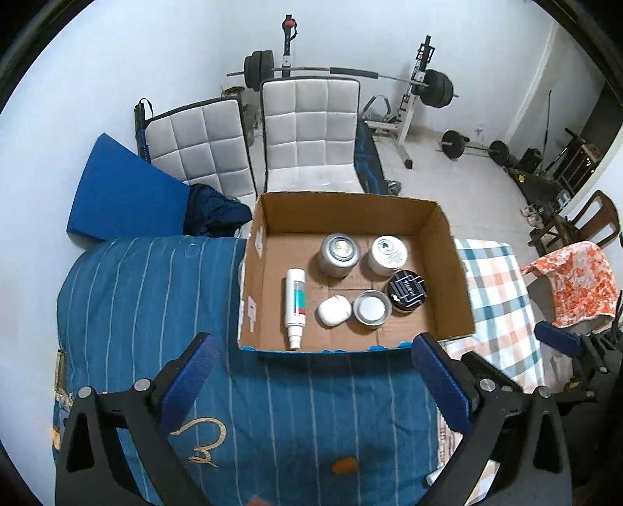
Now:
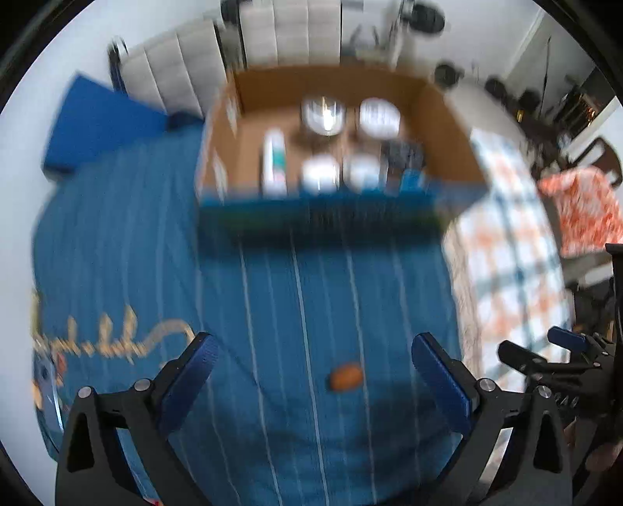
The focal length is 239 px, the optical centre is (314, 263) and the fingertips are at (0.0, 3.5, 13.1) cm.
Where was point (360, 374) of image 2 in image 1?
[355, 465]
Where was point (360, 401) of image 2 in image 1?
[354, 482]
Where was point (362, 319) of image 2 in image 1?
[360, 427]
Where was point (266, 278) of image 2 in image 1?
[287, 393]
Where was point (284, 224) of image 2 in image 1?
[304, 357]
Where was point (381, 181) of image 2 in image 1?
[385, 320]
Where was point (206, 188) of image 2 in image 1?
[243, 337]
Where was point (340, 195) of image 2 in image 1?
[349, 349]
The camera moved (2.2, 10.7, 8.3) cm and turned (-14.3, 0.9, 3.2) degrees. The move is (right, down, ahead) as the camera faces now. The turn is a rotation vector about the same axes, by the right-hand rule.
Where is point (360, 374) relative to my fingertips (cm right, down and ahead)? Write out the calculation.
Same point in image 1: (355, 465)
Lens distortion: too large to triangulate
Depth ≈ 26.7 cm
Right of the camera ≈ 5.7 cm
Down from the camera ≈ 13.7 cm
Offset = (right, down, depth) - fingertips = (5.7, 13.7, 26.7) - (0.0, 3.5, 13.1) = (5.7, 10.2, 13.6) cm
If I closed now, would that point be between the fingertips? no
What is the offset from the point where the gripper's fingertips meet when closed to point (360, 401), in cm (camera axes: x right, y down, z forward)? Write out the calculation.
Same point in image 1: (354, 482)
Lens distortion: too large to triangulate
Depth ≈ 27.2 cm
Right of the camera ≈ 6.1 cm
Down from the camera ≈ 18.2 cm
Offset = (right, down, depth) - fingertips = (6.1, 18.2, 27.2) - (0.0, 3.5, 13.1) = (6.1, 14.7, 14.1) cm
If I closed now, would that point be between the fingertips? no
